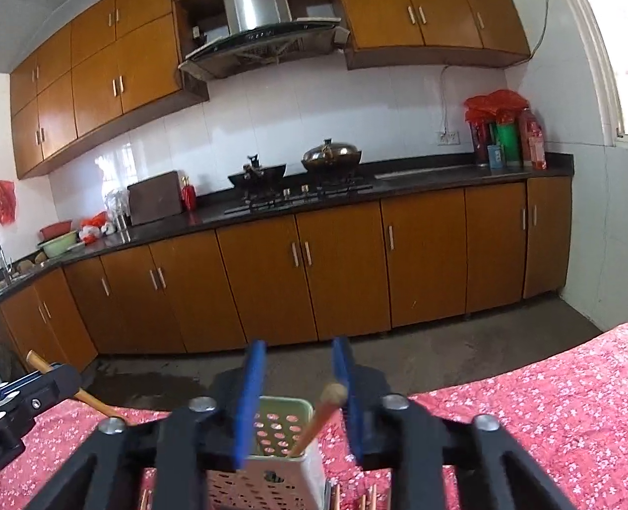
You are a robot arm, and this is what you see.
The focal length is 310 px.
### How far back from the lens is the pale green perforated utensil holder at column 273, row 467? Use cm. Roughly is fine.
The camera is 18 centimeters from the pale green perforated utensil holder at column 273, row 467.

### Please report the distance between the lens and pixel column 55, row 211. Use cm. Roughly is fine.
Somewhere near 191 centimeters.

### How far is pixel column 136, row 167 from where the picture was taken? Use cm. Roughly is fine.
Roughly 183 centimeters.

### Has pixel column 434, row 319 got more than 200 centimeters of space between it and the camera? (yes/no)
No

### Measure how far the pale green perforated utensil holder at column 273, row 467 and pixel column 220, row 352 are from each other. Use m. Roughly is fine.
It's about 1.60 meters.

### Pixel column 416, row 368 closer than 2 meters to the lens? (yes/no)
Yes

